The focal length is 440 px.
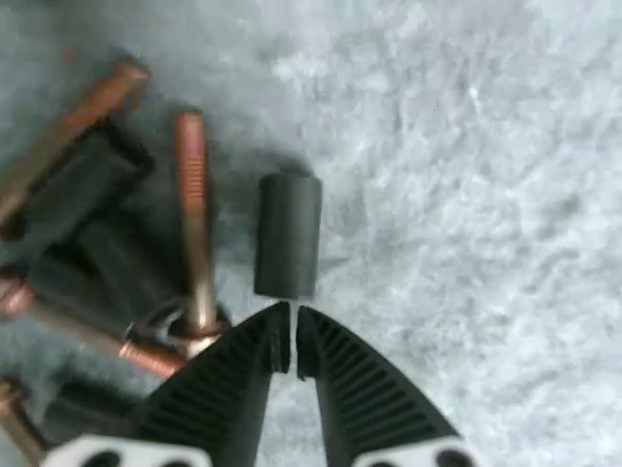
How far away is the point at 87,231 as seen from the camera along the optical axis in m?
0.126

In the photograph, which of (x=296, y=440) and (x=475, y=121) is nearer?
(x=475, y=121)

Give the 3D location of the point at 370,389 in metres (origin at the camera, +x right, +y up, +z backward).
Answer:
(0.010, -0.033, -0.093)

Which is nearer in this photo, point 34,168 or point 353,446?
point 353,446

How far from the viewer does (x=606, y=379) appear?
143 mm

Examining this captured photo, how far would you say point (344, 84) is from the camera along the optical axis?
122 mm

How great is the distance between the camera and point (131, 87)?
121 mm

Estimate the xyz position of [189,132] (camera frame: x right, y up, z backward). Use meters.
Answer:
(-0.037, 0.028, -0.123)

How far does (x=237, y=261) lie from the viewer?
14.0cm

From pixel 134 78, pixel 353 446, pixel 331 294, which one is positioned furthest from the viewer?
pixel 331 294

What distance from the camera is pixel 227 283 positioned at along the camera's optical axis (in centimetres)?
14.3

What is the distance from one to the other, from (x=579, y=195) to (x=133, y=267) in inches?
5.06

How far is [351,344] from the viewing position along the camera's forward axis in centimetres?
10.8

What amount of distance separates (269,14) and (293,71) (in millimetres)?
16

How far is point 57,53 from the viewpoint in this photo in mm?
125

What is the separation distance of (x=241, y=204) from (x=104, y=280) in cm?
4.5

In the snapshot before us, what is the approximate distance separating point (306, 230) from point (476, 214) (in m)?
0.051

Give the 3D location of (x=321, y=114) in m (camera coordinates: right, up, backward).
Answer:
(0.000, 0.034, -0.125)

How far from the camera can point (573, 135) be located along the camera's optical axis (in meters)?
0.122

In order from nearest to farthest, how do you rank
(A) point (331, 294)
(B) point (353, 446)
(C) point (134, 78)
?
(B) point (353, 446)
(C) point (134, 78)
(A) point (331, 294)

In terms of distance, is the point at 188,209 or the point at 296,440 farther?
the point at 296,440

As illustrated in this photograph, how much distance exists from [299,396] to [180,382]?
7.1cm

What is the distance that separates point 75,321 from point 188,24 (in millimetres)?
96
